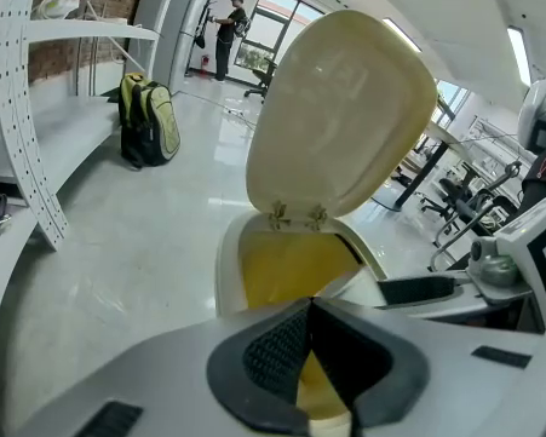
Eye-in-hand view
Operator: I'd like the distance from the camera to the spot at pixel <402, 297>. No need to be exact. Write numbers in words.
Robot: thirteen centimetres
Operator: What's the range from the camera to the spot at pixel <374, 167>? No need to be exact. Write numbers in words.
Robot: twenty-one centimetres
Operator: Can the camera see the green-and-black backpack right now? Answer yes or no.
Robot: yes
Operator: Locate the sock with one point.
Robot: no sock visible
